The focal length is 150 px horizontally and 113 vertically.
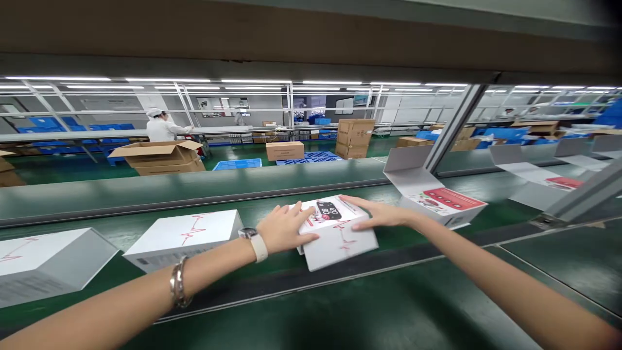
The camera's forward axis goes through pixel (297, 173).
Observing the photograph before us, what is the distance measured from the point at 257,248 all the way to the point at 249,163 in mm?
1383

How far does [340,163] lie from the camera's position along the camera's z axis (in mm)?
2918

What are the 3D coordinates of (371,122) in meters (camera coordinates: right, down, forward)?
(1.219, -1.129, 2.501)

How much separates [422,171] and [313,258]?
0.472m

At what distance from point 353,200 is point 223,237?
288 mm

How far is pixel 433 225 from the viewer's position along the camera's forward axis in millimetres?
252

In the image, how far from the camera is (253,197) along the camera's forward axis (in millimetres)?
582

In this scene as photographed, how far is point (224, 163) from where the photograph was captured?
1498 millimetres

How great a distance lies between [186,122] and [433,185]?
14.955ft

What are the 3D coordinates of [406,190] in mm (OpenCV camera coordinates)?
(307, 62, 424)

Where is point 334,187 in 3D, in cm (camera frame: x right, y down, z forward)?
(16.1, 8.4, 67.0)

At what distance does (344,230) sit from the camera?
1.024 ft

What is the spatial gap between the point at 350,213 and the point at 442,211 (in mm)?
218

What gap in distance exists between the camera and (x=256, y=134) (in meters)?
4.039

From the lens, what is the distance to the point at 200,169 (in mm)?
2266

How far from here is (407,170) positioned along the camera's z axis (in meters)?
0.473

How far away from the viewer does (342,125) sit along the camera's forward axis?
260.7 centimetres
